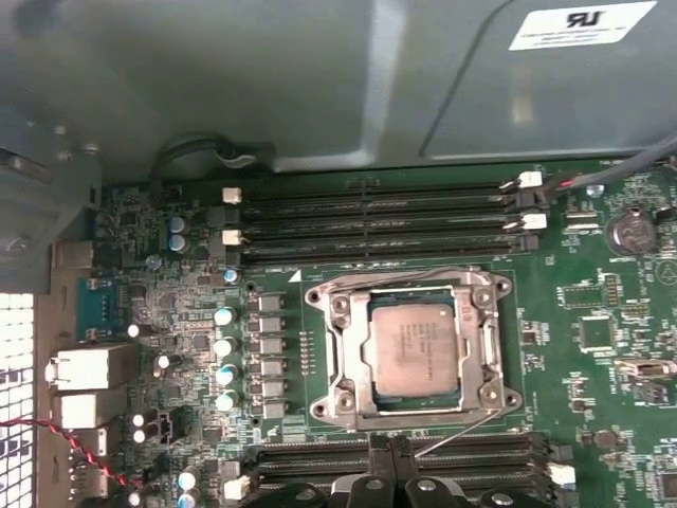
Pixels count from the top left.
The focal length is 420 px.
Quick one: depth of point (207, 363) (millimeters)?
209 millimeters or so.
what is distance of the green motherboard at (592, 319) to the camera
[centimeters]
About 20.8 centimeters from the camera.
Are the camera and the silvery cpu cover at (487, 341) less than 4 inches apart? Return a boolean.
False
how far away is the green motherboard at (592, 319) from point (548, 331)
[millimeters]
They're about 24 millimeters apart.
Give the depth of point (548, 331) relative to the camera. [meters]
Roughly 0.207 meters from the viewpoint.
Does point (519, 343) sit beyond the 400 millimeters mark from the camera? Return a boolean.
False
